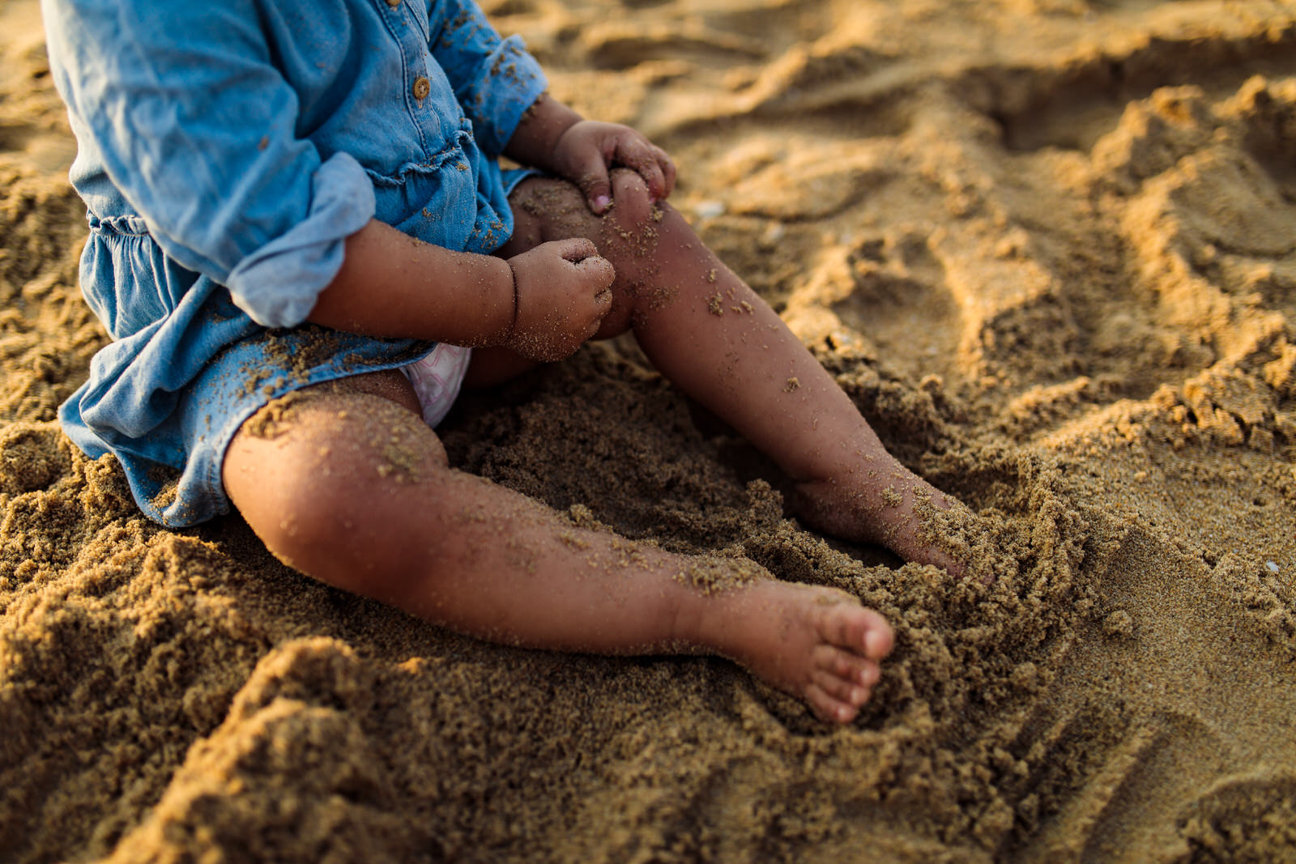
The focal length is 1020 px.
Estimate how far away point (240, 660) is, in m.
0.487
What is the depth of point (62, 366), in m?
0.662
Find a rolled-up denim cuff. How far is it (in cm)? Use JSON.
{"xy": [306, 248], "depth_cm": 46.3}
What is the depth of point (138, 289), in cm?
53.5
